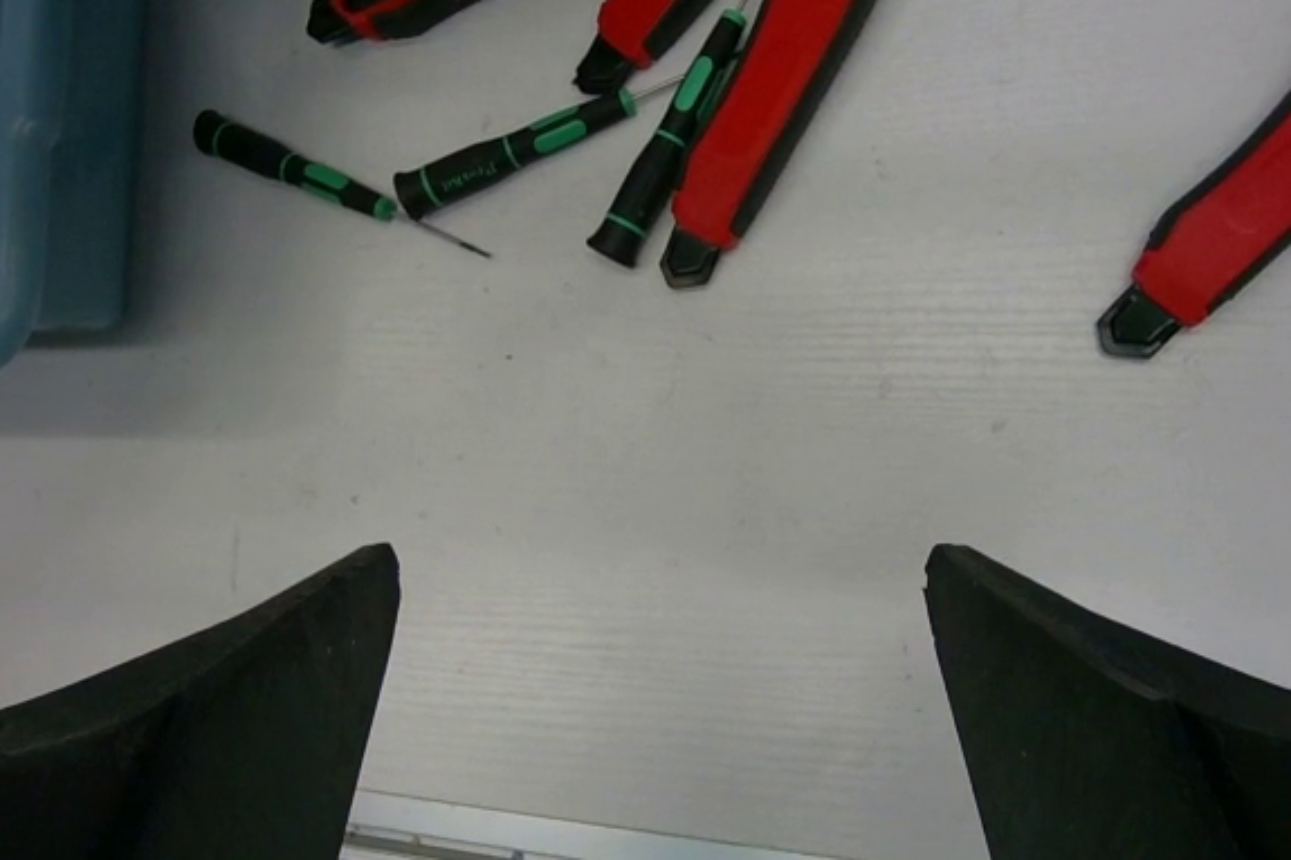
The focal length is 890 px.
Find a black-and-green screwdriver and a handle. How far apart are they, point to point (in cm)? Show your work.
Black-and-green screwdriver: at (221, 138), depth ≈ 36.6 cm
Handle: at (470, 171), depth ≈ 33.5 cm
Gap across the image ≈ 11.4 cm
Depth gap = 36.6 − 33.5 = 3.1 cm
Total distance = √(gap across the image² + depth gap²) = √(11.4² + 3.1²) = 11.8 cm
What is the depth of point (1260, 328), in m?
0.271
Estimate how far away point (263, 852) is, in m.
0.099
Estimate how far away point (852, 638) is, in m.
0.298
